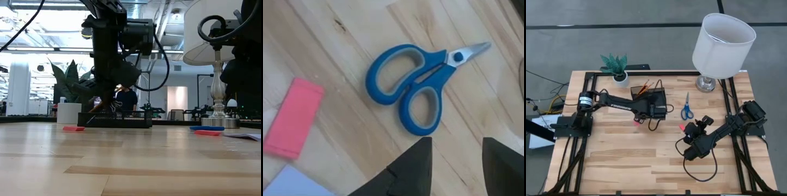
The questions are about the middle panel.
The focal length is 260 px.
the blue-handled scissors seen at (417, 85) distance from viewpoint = 21.3 cm.
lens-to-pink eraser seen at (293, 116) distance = 16.2 cm.
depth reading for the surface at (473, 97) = 26.7 cm.
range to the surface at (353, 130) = 18.5 cm.
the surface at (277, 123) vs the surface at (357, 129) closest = The surface at (277, 123).
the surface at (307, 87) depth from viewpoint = 17.2 cm.
